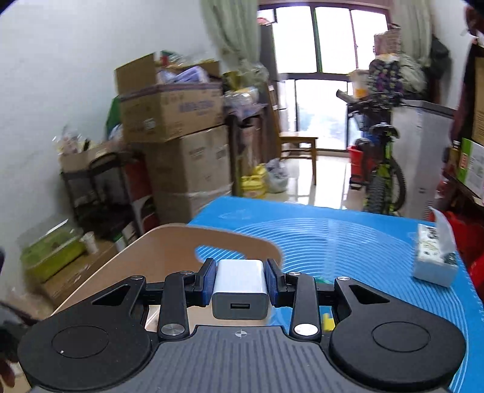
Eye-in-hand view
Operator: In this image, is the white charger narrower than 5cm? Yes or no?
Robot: Yes
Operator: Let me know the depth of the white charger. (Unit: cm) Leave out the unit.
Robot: 10.7
